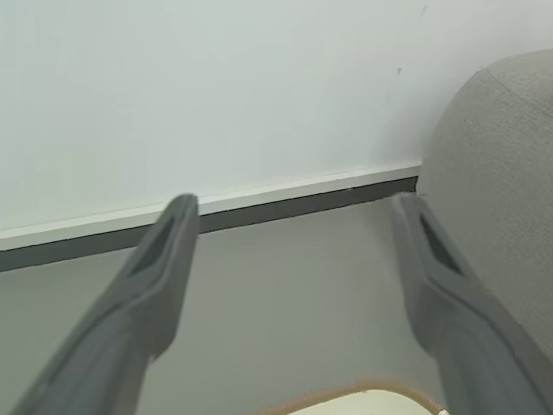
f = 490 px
Depth of the surface at x=237, y=131 from the viewer? In cm, please. A rough figure will do. Answer: 68 cm
Assess if the surface at x=379, y=55 is at a larger distance from the camera than the surface at x=32, y=59. Answer: yes
Am I right that the surface at x=341, y=138 is closer to the camera than the surface at x=337, y=371, or not? Answer: no
Estimate the real-world distance between the surface at x=379, y=55 and the surface at x=237, y=131. In cm, please. A rough figure will do. Answer: 23 cm
Tell me how far into the scene the surface at x=365, y=57 sits, measured from the camera. In cm, please. A rough figure will do. Answer: 68 cm
